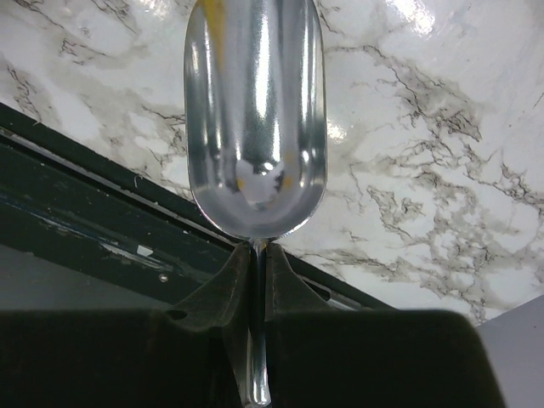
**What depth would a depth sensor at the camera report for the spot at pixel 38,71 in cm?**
23.3 cm

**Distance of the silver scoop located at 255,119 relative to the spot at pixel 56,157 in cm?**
24.1 cm

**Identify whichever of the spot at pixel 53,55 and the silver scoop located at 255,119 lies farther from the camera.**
the spot at pixel 53,55

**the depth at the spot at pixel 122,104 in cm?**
25.1 cm

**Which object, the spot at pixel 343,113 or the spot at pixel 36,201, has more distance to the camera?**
the spot at pixel 36,201

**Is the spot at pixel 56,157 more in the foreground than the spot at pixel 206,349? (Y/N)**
N

